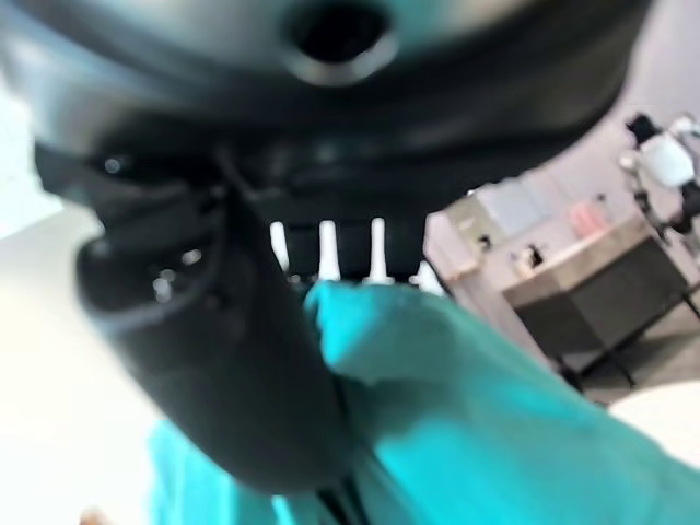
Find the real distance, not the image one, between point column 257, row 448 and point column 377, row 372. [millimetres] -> around 37 millimetres
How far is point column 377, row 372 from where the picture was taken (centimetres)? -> around 9.6 centimetres
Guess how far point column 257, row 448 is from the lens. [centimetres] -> around 7.8 centimetres
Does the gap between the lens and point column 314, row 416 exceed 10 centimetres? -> no
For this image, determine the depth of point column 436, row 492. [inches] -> around 3.4 inches
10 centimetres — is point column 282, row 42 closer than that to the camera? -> yes
